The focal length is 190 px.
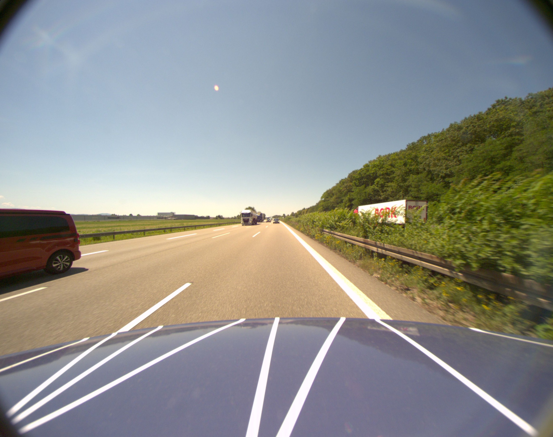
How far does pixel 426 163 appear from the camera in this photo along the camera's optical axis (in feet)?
144

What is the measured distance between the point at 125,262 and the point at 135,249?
4.61 meters

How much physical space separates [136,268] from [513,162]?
4394cm

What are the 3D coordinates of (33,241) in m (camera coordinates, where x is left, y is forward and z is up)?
(6.78, 5.38, -0.58)

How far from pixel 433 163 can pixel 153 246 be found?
175 ft

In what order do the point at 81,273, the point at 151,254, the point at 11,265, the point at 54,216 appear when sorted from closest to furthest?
the point at 11,265 < the point at 54,216 < the point at 81,273 < the point at 151,254

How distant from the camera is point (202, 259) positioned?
820 cm

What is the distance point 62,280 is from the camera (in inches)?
227

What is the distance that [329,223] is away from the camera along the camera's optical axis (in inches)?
459

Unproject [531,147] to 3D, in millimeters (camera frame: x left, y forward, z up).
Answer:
(-33598, 25678, 9677)

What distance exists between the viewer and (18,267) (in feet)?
16.5

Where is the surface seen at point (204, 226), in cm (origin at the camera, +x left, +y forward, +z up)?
(1464, 3906, -121)

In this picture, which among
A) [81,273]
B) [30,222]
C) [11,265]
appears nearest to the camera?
[11,265]

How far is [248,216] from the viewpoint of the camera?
46.7 m

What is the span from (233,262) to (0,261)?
227 inches

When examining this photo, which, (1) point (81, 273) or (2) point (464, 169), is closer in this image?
(1) point (81, 273)

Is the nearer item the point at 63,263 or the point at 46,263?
the point at 46,263

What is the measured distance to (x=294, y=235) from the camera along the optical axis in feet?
59.7

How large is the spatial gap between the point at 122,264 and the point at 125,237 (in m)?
16.2

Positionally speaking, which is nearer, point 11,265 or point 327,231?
point 11,265

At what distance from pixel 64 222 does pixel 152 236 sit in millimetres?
16525

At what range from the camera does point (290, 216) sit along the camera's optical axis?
6150 cm

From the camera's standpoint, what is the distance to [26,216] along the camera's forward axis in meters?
5.42
